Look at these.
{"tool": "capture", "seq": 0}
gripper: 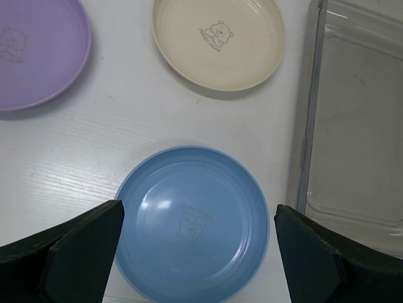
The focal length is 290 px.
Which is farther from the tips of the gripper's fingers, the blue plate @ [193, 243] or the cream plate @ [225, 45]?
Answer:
The cream plate
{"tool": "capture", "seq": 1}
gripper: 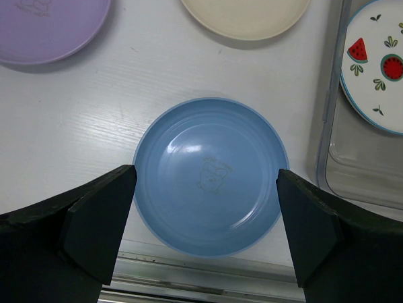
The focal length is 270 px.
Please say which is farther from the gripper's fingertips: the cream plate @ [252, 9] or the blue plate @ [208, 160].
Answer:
The cream plate
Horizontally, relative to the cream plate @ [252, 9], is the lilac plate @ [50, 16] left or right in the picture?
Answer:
Left
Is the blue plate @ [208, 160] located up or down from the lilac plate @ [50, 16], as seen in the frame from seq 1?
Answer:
Down
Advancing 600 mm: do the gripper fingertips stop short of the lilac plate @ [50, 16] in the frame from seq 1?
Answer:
No
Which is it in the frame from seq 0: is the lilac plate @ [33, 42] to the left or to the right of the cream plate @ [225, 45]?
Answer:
Left
